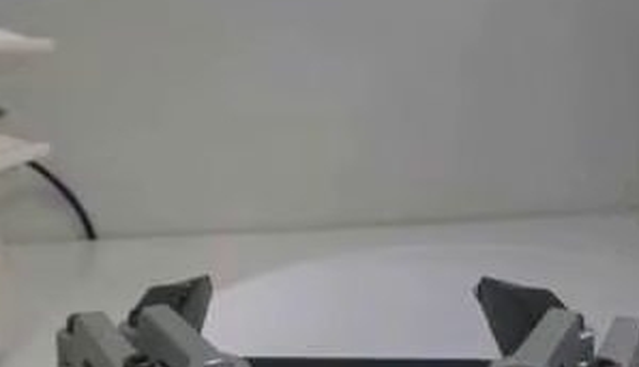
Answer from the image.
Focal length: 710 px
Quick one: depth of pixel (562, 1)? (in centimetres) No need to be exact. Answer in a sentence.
The estimated depth of pixel (562, 1) from the camera is 66 cm.
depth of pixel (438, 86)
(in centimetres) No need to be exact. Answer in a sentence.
Pixel (438, 86) is at a depth of 68 cm.
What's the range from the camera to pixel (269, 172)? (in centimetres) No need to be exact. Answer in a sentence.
From the lens, pixel (269, 172) is about 69 cm away.
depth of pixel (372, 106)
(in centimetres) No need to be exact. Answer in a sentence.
The range from the camera to pixel (372, 106) is 68 cm.
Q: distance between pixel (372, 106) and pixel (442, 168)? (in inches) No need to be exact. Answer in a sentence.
The real-world distance between pixel (372, 106) and pixel (442, 168) is approximately 4 in.
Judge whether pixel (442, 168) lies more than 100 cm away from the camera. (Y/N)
N
